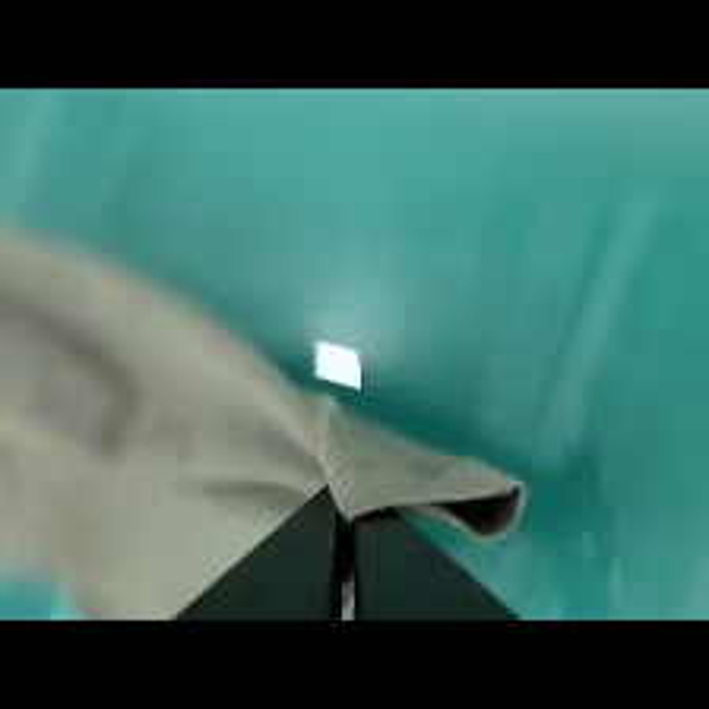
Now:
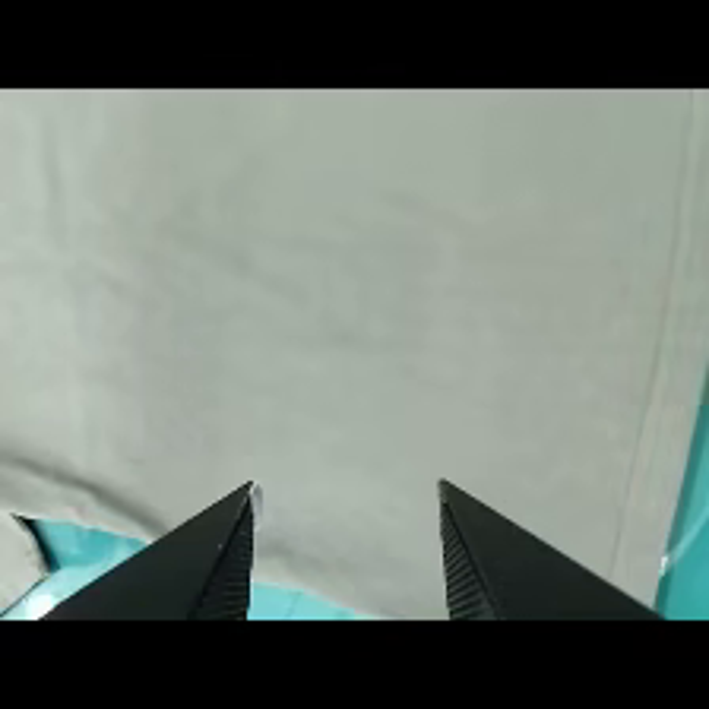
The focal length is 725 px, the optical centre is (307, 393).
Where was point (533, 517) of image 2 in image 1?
out of view
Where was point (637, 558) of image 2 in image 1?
out of view
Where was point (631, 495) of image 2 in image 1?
out of view
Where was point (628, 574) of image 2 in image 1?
out of view
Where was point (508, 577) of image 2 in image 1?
on the gripper
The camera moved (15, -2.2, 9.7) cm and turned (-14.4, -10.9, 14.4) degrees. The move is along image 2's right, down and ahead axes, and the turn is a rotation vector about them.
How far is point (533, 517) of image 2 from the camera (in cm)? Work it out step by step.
Same point in image 1: out of view, so can't triangulate
Estimated depth: about 31.5 cm
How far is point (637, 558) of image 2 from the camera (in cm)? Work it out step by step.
Same point in image 1: out of view, so can't triangulate
Estimated depth: about 29.7 cm
